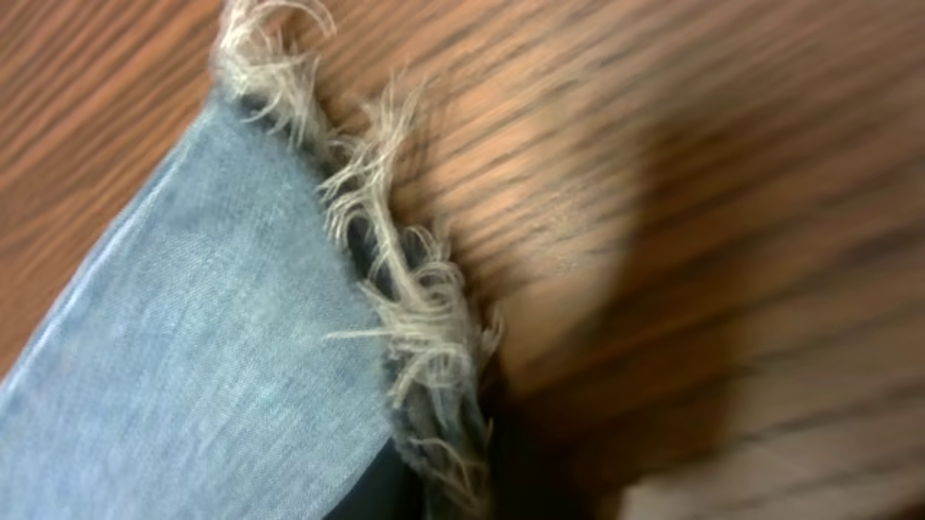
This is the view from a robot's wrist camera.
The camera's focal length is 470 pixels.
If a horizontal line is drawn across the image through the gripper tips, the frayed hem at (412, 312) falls above it.
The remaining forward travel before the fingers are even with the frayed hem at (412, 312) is 1 centimeter.
